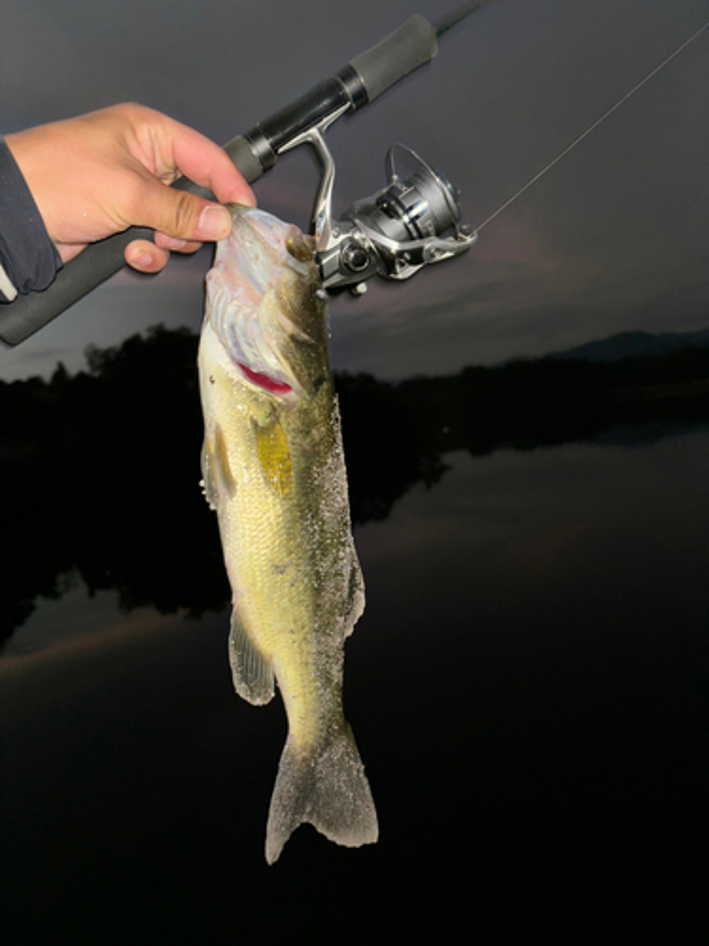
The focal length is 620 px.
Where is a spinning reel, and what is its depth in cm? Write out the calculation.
Position in the image: (384, 220)
Edges: (314, 212), (475, 233)
Span in pixels = √((475 − 314)² + (233 − 212)²) = 162 px
True span ≈ 10.5 cm
Distance = focal length × true span ÷ span in pixels = 620 × 10.5 ÷ 162 = 40.2 cm
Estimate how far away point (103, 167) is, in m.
0.36
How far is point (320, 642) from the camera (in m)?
0.42
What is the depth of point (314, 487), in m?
0.40
